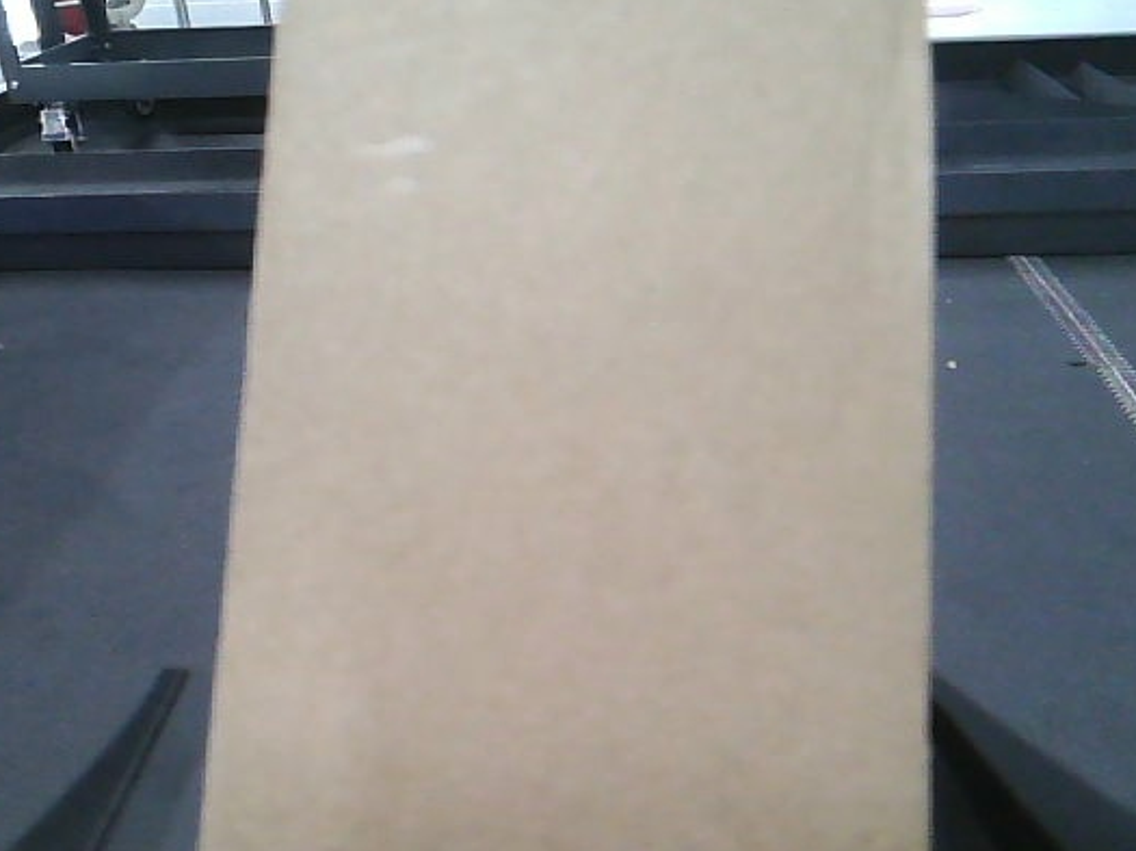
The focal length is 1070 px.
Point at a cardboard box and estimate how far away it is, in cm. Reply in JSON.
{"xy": [578, 503], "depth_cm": 7.9}
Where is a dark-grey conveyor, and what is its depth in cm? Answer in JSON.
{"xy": [29, 457], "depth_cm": 77.8}
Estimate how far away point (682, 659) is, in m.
0.078
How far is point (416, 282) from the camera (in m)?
0.081
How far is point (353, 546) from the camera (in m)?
0.080
